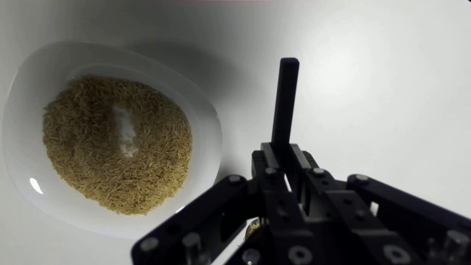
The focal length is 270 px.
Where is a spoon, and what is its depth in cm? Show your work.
Pixel: (286, 101)
Opposite edges: (280, 146), (290, 57)
Size in pixels = √((290 - 280)² + (146 - 57)²) = 90 px
Physical size ≈ 5.4 cm
Depth = focal length × physical size / size in pixels = 270 × 5.4 / 90 = 16.2 cm
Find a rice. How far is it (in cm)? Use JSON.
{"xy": [154, 165], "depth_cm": 30.9}
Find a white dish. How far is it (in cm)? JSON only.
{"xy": [204, 147], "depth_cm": 30.1}
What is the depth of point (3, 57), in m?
0.274
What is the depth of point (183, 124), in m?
0.293
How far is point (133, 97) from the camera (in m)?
0.284
